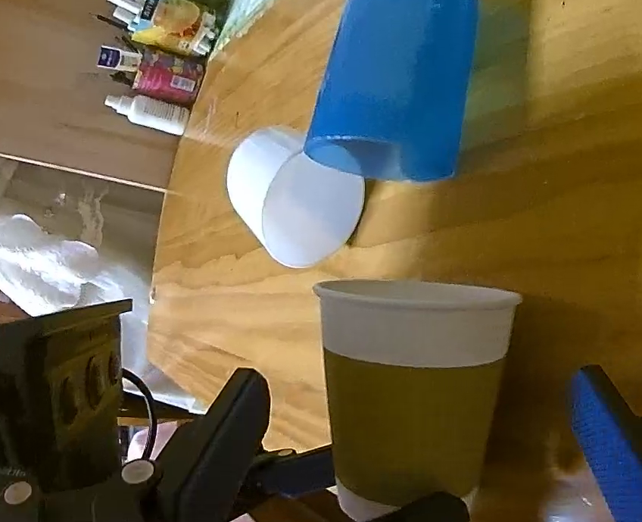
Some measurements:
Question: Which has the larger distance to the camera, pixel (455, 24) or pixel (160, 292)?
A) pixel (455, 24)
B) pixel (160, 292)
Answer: B

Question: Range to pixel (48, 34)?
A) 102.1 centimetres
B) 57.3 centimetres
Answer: B

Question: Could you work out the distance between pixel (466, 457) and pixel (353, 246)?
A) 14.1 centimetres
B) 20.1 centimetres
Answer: A

